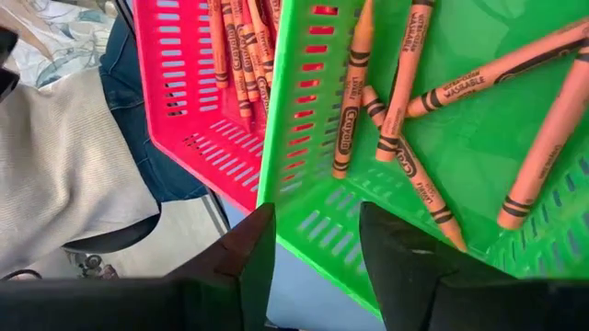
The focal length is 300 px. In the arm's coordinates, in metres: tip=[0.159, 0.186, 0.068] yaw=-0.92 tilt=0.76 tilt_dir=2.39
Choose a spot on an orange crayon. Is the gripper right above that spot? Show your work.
Orange crayon: pixel (563, 40)
Going straight down, the gripper lands at: (396, 164)
Gap right in the picture ≈ 0.045 m
Gap up in the picture ≈ 0.059 m
Picture right, in the arm's axes = (cos(yaw), sin(yaw)) = (cos(-0.92), sin(-0.92)) = (0.606, -0.796)
Picture up, in the arm's axes = (-sin(yaw), cos(yaw)) = (0.796, 0.606)
Move = gap right · picture right + gap up · picture up = 0.045 · (0.606, -0.796) + 0.059 · (0.796, 0.606) = (0.074, 0.000) m
Target = tip + move = (0.159, 0.186) + (0.074, 0.000) = (0.233, 0.186) m
Distance to move = √(0.074² + 0.000²) = 0.074 m
Lined up (within 0.02 m)? 0.074 ≥ 0.02, so no
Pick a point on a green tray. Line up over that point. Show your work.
Green tray: pixel (469, 139)
Going straight down, the gripper lands at: (396, 164)
Gap right in the picture ≈ 0.026 m
Gap up in the picture ≈ 0.018 m
Picture right, in the arm's axes = (cos(yaw), sin(yaw)) = (cos(-0.92), sin(-0.92)) = (0.606, -0.796)
Picture up, in the arm's axes = (-sin(yaw), cos(yaw)) = (0.796, 0.606)
Move = gap right · picture right + gap up · picture up = 0.026 · (0.606, -0.796) + 0.018 · (0.796, 0.606) = (0.030, -0.010) m
Target = tip + move = (0.159, 0.186) + (0.030, -0.010) = (0.189, 0.176) m
Distance to move = √(0.030² + (-0.010)²) = 0.032 m
Lined up to begin with (within 0.02 m)? 0.032 ≥ 0.02, so no
